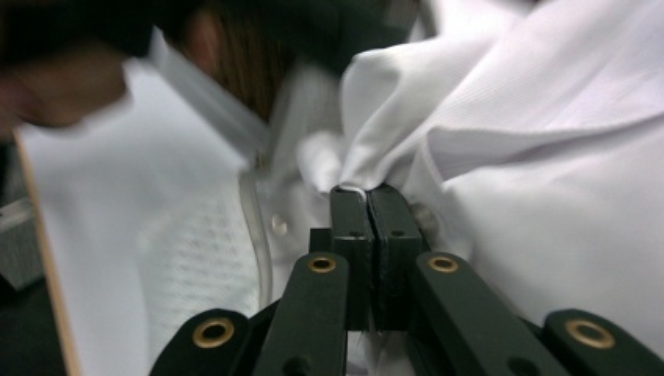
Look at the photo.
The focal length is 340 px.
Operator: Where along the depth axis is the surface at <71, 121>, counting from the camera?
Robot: 12.5 centimetres
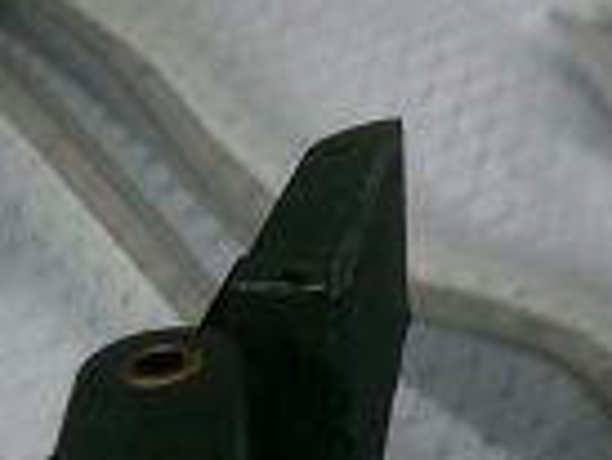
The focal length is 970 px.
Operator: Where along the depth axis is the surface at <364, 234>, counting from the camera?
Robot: 8.2 centimetres
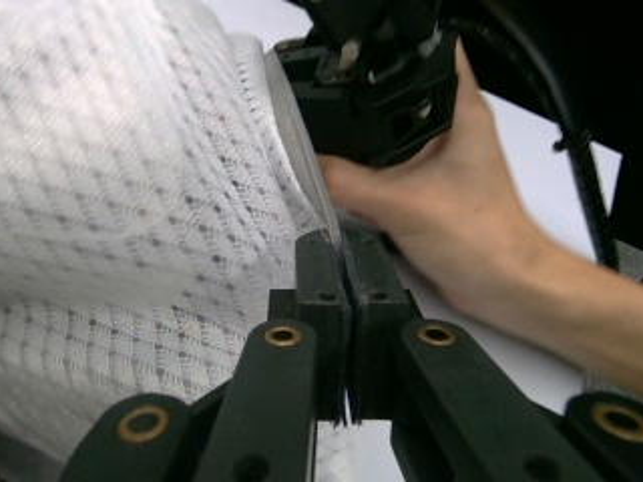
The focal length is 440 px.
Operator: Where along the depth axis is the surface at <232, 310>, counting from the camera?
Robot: 12.3 centimetres
